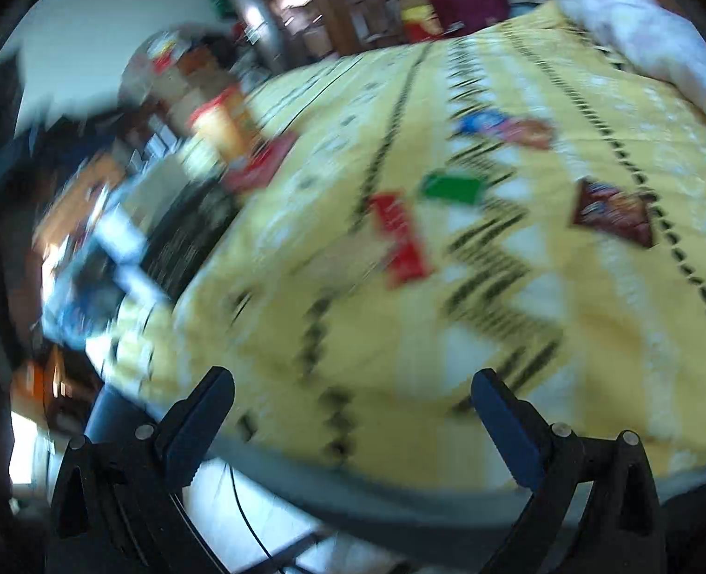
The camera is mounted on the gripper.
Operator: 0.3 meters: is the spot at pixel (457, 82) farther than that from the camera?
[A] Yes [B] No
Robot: A
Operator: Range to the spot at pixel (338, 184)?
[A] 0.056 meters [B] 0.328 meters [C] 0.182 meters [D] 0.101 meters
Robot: B
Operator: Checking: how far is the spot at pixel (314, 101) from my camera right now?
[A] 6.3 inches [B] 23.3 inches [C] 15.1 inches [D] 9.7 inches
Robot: B
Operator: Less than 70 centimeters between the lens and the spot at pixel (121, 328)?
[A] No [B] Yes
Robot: B
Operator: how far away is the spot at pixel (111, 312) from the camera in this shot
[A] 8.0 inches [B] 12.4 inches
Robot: B
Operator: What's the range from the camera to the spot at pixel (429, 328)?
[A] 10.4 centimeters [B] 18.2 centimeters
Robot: B
